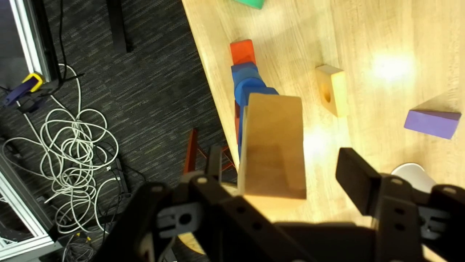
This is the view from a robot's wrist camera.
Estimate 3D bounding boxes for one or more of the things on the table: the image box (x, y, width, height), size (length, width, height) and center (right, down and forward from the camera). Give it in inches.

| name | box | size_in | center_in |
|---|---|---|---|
| yellow wooden block | [316, 65, 32, 52] | [3.1, 1.2, 3.1] | [6.6, -2.9, 18.0] |
| purple block | [404, 110, 57, 29] | [3.1, 1.7, 1.9] | [14.9, -0.7, 19.8] |

